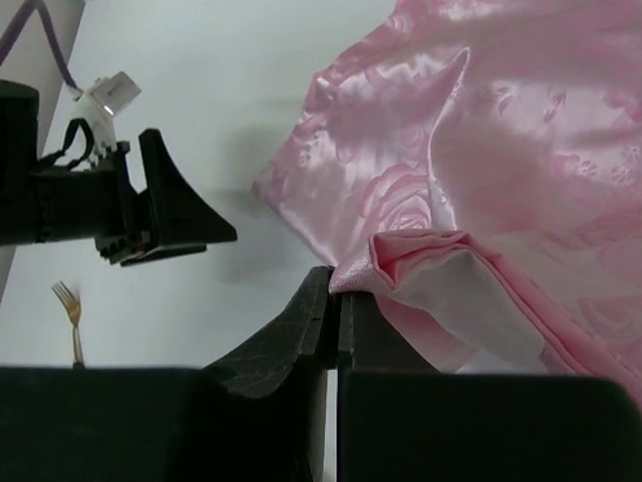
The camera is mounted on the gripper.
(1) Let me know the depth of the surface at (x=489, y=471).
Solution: 3.0cm.
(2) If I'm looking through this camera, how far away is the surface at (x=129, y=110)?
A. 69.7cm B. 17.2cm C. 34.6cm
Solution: A
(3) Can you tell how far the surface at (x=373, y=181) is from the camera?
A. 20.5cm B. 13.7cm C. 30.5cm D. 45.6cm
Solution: D
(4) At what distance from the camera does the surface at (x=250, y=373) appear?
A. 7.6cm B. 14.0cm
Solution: A
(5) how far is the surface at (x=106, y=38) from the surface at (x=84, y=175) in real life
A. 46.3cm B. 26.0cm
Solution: A
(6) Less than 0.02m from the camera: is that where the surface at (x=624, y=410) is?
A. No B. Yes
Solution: A
